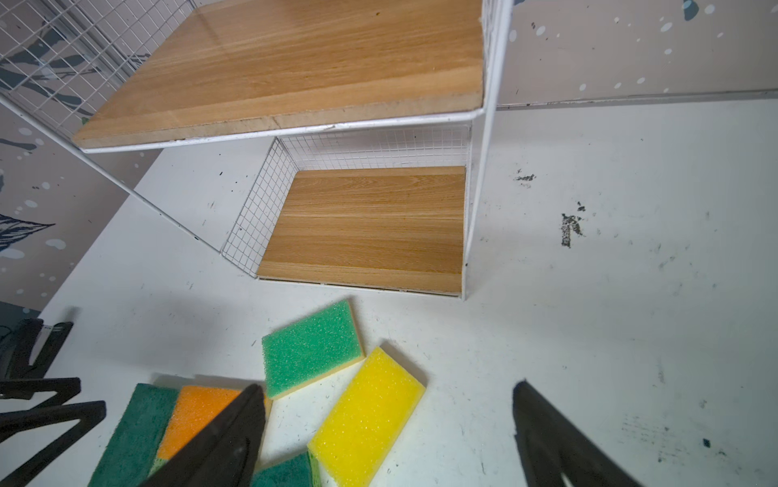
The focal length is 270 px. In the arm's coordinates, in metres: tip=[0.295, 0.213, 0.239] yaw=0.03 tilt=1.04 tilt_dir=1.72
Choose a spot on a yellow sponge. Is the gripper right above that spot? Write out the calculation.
Yellow sponge: at (352, 442)
Spot straight below the gripper: (426, 413)
Offset right in the image ≈ -0.074 m
Offset up in the image ≈ -0.023 m
Image right, in the arm's axes = (cos(yaw), sin(yaw)) = (cos(0.03), sin(0.03)) = (1.000, 0.030)
Image up, in the arm's axes = (-sin(yaw), cos(yaw)) = (-0.030, 1.000)
Move = offset right · image right + offset up · image up = -0.074 · (1.000, 0.030) + (-0.023) · (-0.030, 1.000) = (-0.073, -0.025) m
New position = tip + move = (0.295, 0.213) + (-0.073, -0.025) = (0.222, 0.188) m
Distance to move = √((-0.073)² + (-0.025)²) = 0.077 m
Lined up (within 0.02 m)? 0.077 ≥ 0.02, so no
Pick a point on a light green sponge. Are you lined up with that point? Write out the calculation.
Light green sponge: at (314, 347)
Spot straight below the gripper: (426, 413)
Offset right in the image ≈ -0.126 m
Offset up in the image ≈ 0.064 m
Image right, in the arm's axes = (cos(yaw), sin(yaw)) = (cos(0.03), sin(0.03)) = (1.000, 0.030)
Image up, in the arm's axes = (-sin(yaw), cos(yaw)) = (-0.030, 1.000)
Move = offset right · image right + offset up · image up = -0.126 · (1.000, 0.030) + 0.064 · (-0.030, 1.000) = (-0.128, 0.060) m
New position = tip + move = (0.295, 0.213) + (-0.128, 0.060) = (0.167, 0.273) m
Distance to move = √((-0.128)² + 0.060²) = 0.141 m
Lined up (within 0.02 m)? 0.141 ≥ 0.02, so no
